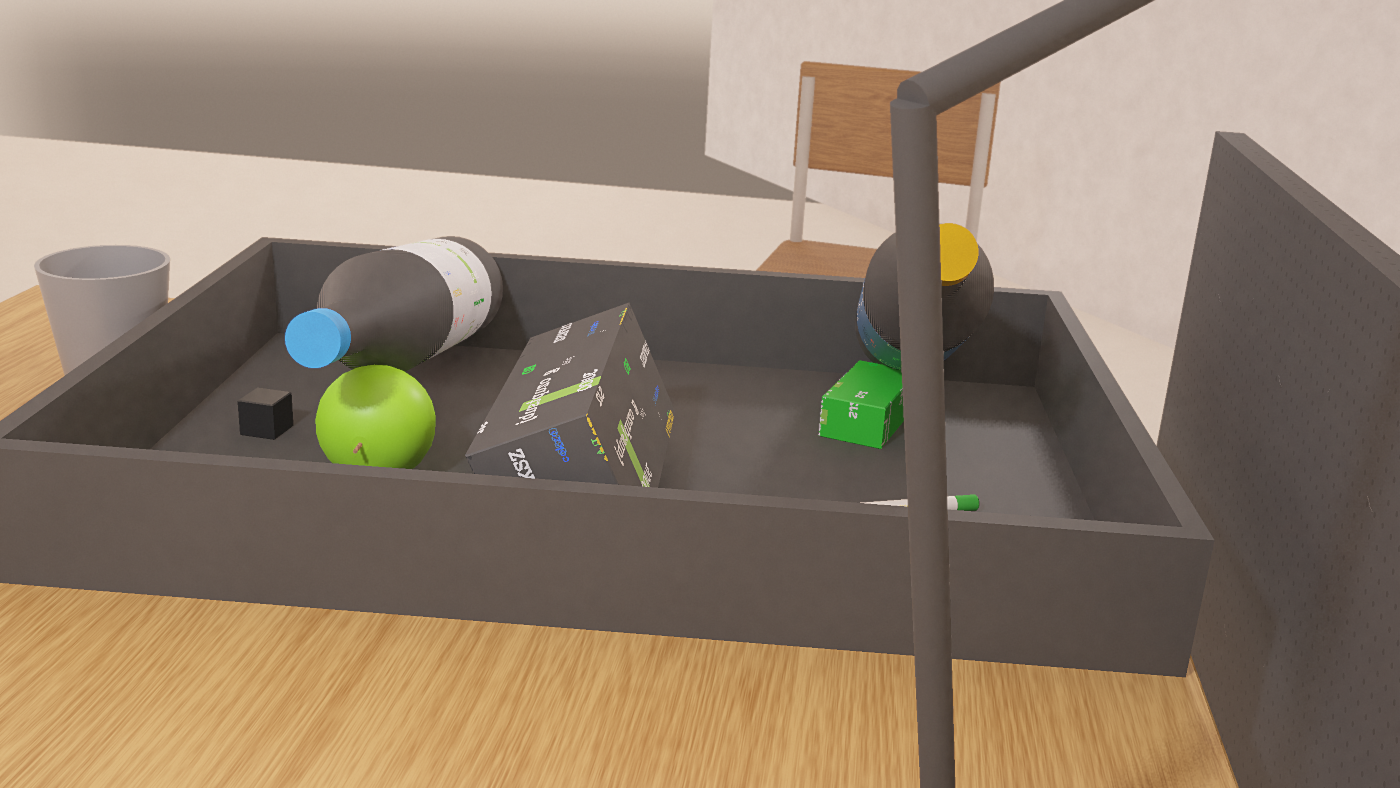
**depth from camera for the bottle at <399, 305>
A rough figure will do.**
0.81 m

**How far off is the surface at <1043, 233> from whoever took this picture? A rough figure will do.**
4.35 m

**Camera distance of the box at <863, 406>? A rough figure will do.**
0.90 m

